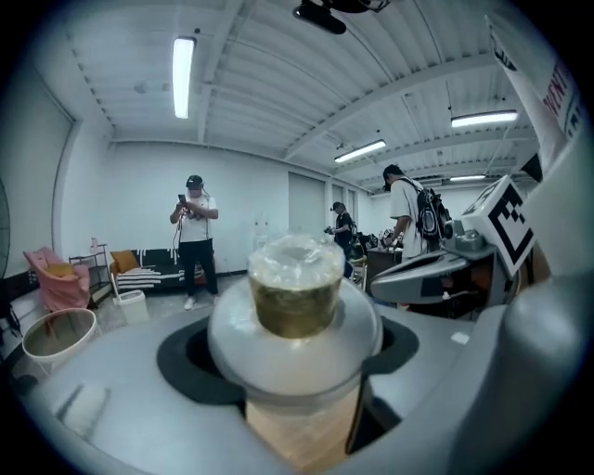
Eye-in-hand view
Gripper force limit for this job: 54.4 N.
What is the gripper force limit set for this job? 54.4 N
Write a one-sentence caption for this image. A fisheye gripper view shows a plastic-topped round object in the foreground, with people standing in a white-walled room behind it.
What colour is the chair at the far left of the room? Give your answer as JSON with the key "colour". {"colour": "pink"}
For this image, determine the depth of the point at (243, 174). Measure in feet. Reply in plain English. Roughly 9.2 feet.
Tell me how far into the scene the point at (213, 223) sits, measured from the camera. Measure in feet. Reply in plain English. 8.2 feet or so.
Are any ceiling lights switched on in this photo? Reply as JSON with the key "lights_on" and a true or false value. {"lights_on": true}
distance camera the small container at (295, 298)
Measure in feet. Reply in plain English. It's roughly 0.2 feet from the lens.
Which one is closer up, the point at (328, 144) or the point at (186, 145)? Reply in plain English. That's the point at (186, 145).
